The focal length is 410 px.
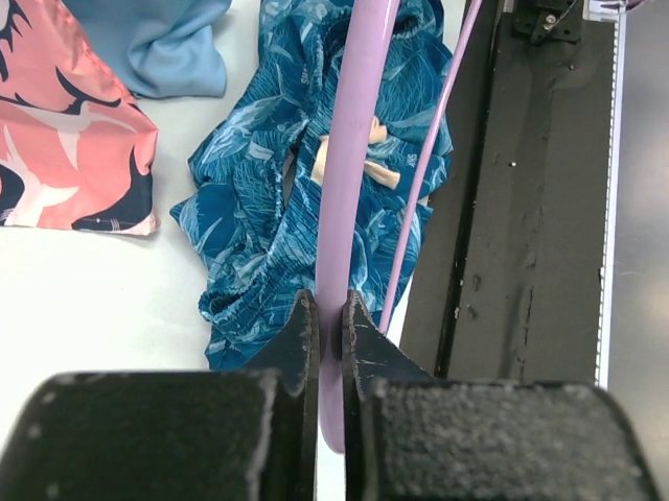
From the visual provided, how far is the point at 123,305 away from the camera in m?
0.358

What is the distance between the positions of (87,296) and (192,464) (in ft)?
1.291

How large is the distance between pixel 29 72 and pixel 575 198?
0.463 m

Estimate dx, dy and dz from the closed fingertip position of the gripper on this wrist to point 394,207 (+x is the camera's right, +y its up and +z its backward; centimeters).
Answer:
(4.8, 5.6, -18.7)

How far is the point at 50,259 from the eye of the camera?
372 millimetres

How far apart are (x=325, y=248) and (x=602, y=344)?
0.325m

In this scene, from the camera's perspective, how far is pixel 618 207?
0.376 metres

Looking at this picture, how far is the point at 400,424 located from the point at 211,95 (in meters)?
0.443

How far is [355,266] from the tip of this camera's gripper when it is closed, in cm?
14.5

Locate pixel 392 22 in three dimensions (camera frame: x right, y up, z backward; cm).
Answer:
(1.4, 5.9, -10.4)

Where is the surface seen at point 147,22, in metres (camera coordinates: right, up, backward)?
(-0.179, 0.218, -0.381)

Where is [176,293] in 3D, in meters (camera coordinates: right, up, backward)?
(-0.143, -0.036, -0.360)

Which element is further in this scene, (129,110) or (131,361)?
(131,361)

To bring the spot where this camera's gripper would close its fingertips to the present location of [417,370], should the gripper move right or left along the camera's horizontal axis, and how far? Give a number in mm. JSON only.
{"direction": "right", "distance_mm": 17}

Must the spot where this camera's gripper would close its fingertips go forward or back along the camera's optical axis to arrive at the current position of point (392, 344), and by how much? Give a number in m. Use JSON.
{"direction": "back", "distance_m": 0.055}

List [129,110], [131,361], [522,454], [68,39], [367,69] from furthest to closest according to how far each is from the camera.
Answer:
[131,361] > [129,110] > [68,39] > [367,69] > [522,454]

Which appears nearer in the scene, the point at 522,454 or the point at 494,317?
the point at 522,454

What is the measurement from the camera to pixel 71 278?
1.201ft

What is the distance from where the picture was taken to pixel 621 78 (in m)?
0.417

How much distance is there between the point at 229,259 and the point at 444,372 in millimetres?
200

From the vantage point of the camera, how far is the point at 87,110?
12.61 inches

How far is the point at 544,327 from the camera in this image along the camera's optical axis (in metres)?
0.345

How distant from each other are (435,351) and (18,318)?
367 millimetres

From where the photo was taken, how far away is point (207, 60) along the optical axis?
0.408m

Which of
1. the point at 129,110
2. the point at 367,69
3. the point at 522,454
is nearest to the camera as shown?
the point at 522,454

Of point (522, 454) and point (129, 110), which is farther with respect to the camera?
point (129, 110)

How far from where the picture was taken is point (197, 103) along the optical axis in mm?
417
